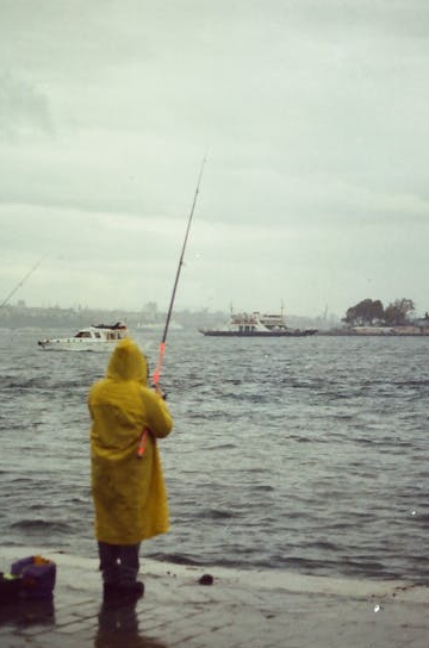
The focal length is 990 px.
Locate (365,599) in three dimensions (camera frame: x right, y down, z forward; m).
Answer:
(0.93, 1.71, 6.24)

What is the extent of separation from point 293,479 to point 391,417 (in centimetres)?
1434

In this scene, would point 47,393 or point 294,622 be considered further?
point 47,393

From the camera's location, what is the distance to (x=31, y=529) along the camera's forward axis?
10.8m

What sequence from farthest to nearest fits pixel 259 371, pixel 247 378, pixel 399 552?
pixel 259 371 → pixel 247 378 → pixel 399 552

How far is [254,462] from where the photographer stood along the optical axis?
17.7 metres

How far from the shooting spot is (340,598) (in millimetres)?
6253

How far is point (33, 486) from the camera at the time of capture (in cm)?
1410

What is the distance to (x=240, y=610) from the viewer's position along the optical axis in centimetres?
584

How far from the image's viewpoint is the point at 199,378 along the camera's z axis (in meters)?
53.8

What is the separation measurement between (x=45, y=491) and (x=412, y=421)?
54.3 ft

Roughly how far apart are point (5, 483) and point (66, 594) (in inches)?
343

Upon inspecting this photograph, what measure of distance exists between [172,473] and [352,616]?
10256 millimetres

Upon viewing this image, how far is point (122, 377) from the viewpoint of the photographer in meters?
6.30

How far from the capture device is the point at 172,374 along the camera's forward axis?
57.2m

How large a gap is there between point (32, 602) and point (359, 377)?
5161 centimetres

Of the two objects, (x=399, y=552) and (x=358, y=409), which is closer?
(x=399, y=552)

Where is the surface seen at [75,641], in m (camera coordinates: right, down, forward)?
(-0.71, 1.63, 5.15)

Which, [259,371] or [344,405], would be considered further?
[259,371]

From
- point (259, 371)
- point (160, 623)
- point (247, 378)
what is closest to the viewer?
point (160, 623)

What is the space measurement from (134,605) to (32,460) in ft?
39.1

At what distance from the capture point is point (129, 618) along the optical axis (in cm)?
558

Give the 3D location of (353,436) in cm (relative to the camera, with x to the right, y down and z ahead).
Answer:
(324, 263, 2334)
